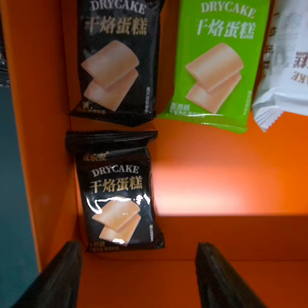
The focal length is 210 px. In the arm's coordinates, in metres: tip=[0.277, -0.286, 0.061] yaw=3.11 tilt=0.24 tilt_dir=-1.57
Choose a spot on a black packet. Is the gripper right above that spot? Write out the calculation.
Black packet: pixel (115, 40)
Going straight down, the gripper lands at: (140, 215)
Offset right in the picture: about -0.012 m
Offset up in the picture: about 0.093 m
Picture right, in the arm's axes = (cos(yaw), sin(yaw)) = (cos(3.11), sin(3.11)) = (-1.000, 0.032)
Picture up, in the arm's axes = (-sin(yaw), cos(yaw)) = (-0.032, -1.000)
Move = offset right * picture right + offset up * picture up = -0.012 * (-1.000, 0.032) + 0.093 * (-0.032, -1.000) = (0.009, -0.093) m
Target = tip + move = (0.277, -0.286) + (0.009, -0.093) = (0.286, -0.379) m
Distance to move = sqrt(0.009^2 + (-0.093)^2) = 0.093 m
Lined up (within 0.02 m)? 0.093 >= 0.02, so no
